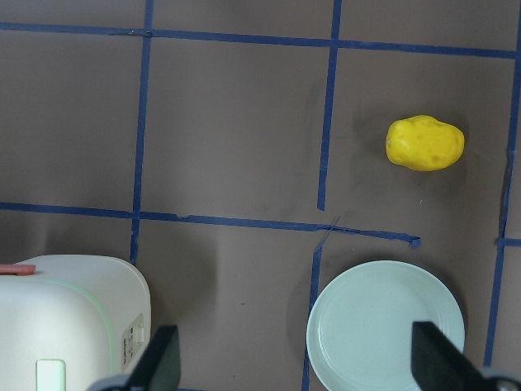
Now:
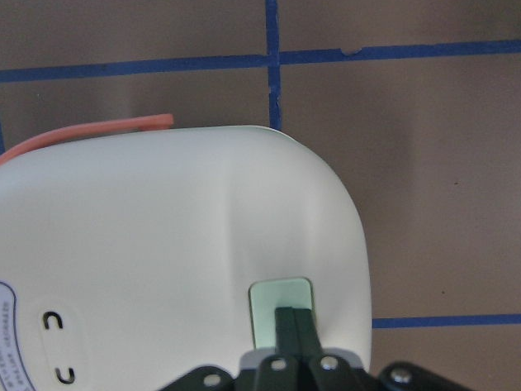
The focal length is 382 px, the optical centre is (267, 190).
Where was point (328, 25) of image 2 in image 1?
[169, 200]
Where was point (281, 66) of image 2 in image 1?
[140, 220]
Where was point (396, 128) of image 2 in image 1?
[207, 265]
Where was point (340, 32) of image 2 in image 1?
[176, 205]
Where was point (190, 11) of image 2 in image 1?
[90, 182]
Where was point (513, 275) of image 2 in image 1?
[280, 370]
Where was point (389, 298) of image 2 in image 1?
[197, 375]
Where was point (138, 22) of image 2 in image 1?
[59, 184]
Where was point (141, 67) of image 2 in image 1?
[57, 209]
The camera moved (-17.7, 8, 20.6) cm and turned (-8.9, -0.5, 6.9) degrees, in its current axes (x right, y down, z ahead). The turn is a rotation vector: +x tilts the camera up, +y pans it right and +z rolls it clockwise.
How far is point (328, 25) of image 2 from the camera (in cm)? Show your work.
In image 1: (169, 200)
Lens distortion: small
Without the rotation = (169, 200) rotated by (8.9, 0.5, -6.9) degrees = (170, 152)
Parallax in x = 170 - 328 = -158 px
Pixels from centre = 170 - 267 = -97 px
Depth = (focal length * move right - pixels from centre * move ahead) / parallax = (382 * (-17.7) - (-97) * 20.6) / (-158) = (-6761.4 - (-1998.2)) / (-158) = -4763.2 / (-158) = 30.1 cm
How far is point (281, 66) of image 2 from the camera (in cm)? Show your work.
In image 1: (140, 220)
Lens distortion: small
Without the rotation = (140, 220) rotated by (8.9, 0.5, -6.9) degrees = (145, 175)
Parallax in x = 145 - 281 = -136 px
Pixels from centre = 145 - 267 = -122 px
Depth = (focal length * move right - pixels from centre * move ahead) / parallax = (382 * (-17.7) - (-122) * 20.6) / (-136) = (-6761.4 - (-2513.2)) / (-136) = -4248.2 / (-136) = 31.2 cm
